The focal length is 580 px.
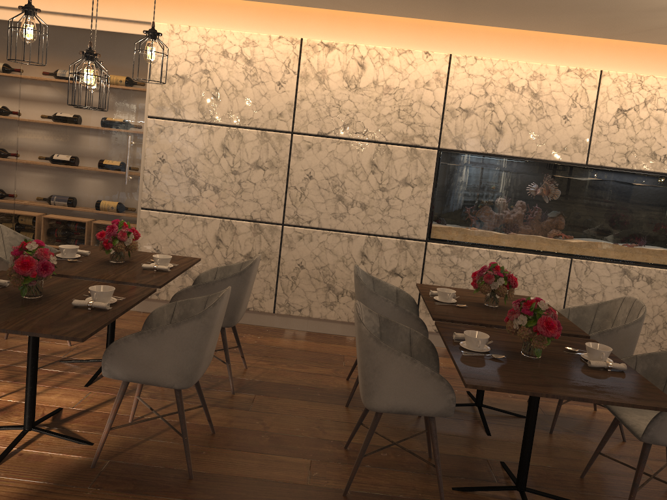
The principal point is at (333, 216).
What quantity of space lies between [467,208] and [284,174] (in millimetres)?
1584

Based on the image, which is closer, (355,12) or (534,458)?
(534,458)

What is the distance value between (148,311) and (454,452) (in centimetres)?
303

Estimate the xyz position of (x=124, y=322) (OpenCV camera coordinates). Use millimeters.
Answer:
(-1741, 883, 4794)

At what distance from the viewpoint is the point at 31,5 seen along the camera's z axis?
117 inches

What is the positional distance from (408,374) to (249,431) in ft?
3.68

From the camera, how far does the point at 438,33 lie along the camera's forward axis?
4.79 metres

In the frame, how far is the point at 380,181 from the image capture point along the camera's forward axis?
4909 mm

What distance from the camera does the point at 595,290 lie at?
4.95 metres

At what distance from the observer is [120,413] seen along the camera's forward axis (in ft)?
10.7

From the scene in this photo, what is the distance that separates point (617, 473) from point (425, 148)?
107 inches

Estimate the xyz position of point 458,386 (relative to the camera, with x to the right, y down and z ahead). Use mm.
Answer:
(911, 1242, 4211)

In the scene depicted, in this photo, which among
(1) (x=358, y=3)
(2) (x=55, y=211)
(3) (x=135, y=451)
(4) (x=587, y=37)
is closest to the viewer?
(3) (x=135, y=451)

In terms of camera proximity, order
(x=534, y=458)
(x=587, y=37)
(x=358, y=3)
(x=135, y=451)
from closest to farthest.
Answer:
(x=135, y=451), (x=534, y=458), (x=358, y=3), (x=587, y=37)

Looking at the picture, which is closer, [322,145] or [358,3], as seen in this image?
[358,3]

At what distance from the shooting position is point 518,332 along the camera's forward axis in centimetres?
275

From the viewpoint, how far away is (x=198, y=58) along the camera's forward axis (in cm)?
485

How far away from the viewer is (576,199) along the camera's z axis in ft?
16.0

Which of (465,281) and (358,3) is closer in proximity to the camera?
(358,3)

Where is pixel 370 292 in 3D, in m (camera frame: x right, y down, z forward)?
(0.23, 0.47, 3.57)

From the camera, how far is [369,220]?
16.2 feet

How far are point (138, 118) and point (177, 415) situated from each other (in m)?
2.71

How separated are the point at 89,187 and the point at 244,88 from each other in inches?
63.7
